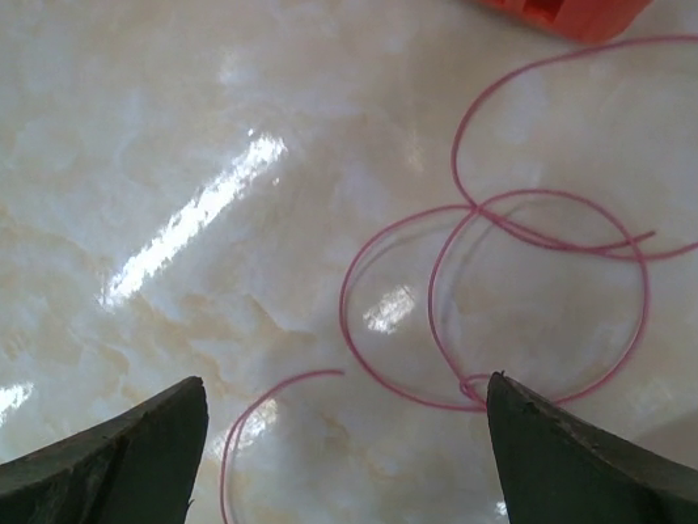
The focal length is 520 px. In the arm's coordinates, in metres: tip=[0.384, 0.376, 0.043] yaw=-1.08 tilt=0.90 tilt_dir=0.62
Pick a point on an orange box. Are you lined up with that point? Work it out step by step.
Orange box: at (584, 20)
Going straight down, the gripper lands at: (361, 379)
Offset right in the image ≈ 0.063 m
Offset up in the image ≈ 0.097 m
Image right, in the arm's axes = (cos(yaw), sin(yaw)) = (cos(-1.08), sin(-1.08)) = (0.471, -0.882)
Image up, in the arm's axes = (-sin(yaw), cos(yaw)) = (0.882, 0.471)
Move = offset right · image right + offset up · image up = 0.063 · (0.471, -0.882) + 0.097 · (0.882, 0.471) = (0.115, -0.010) m
Target = tip + move = (0.384, 0.376) + (0.115, -0.010) = (0.499, 0.366) m
Length of the move = √(0.115² + (-0.010)²) = 0.115 m
Lined up (within 0.02 m)? 0.115 ≥ 0.02, so no
